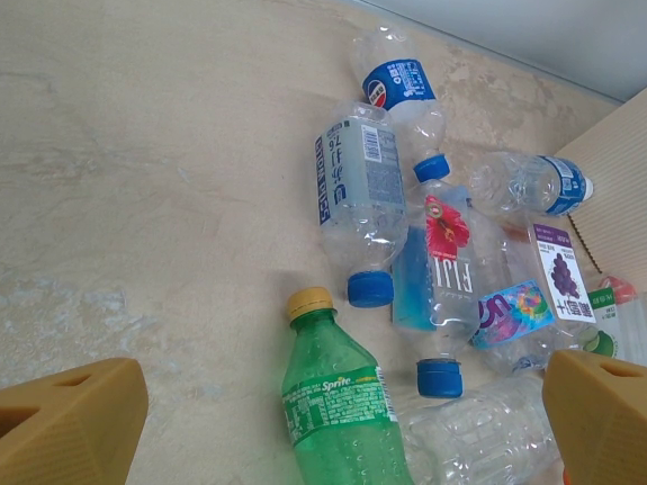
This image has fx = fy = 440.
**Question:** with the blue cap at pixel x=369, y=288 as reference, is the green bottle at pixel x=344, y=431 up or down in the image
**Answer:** down

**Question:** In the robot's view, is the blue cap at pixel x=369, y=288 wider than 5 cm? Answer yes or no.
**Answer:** no

